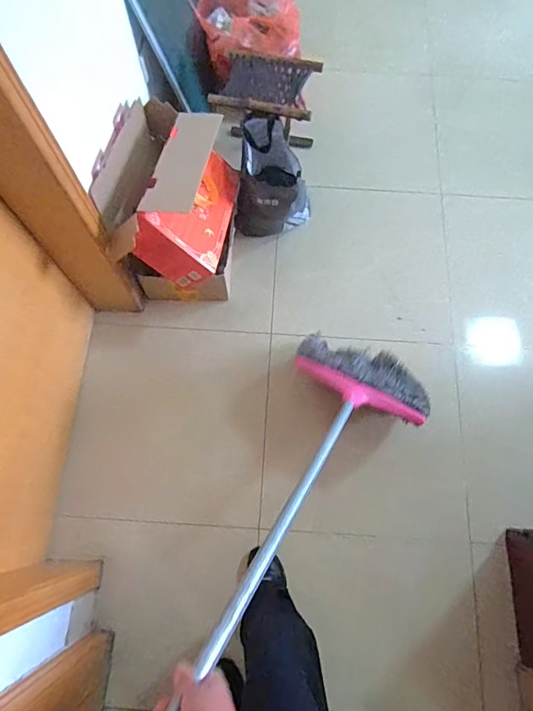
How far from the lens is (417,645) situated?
1.191 m

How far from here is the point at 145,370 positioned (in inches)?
55.90

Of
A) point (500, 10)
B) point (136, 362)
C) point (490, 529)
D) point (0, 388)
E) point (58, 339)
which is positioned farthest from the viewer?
point (500, 10)

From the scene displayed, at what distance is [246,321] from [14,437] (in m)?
0.736

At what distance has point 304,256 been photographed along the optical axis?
1.518 meters

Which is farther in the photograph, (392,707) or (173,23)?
(173,23)

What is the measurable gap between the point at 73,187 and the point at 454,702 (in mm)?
1508

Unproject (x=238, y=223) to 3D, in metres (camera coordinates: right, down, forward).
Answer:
(-0.087, -0.415, 1.389)

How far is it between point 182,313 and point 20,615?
892mm

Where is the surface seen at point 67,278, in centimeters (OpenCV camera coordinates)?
(-53.2, -20.6, 118.0)

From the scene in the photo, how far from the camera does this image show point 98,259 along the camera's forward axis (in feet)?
3.993

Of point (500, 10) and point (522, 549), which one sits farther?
point (500, 10)

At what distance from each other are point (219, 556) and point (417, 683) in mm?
617

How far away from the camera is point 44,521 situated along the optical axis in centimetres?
110.6

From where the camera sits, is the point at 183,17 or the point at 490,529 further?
the point at 183,17

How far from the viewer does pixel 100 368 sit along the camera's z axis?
4.544 ft

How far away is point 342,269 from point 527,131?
1111 millimetres

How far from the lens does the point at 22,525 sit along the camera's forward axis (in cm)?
100.8

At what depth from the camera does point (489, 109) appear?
1866mm

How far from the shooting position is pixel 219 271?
1.251m

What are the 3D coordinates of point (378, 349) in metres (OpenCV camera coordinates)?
(0.331, -0.017, 1.306)

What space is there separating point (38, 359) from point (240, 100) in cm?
90.7

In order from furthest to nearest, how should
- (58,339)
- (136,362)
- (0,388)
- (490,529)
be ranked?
(136,362)
(490,529)
(58,339)
(0,388)
